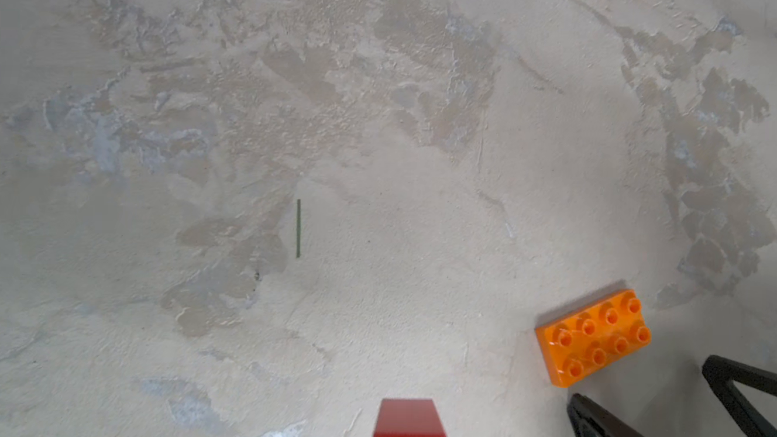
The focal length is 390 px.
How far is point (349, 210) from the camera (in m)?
0.201
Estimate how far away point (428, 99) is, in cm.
21.8
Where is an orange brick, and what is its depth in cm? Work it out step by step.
Pixel: (601, 332)
Edge pixels: (581, 309), (606, 365)
Size in the image = sqrt((606 - 581)^2 + (365 - 309)^2) = 61 px
Physical size ≈ 3.3 cm
Depth = focal length * physical size / size in the image = 390 * 3.3 / 61 = 21.1 cm
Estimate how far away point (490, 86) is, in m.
0.227
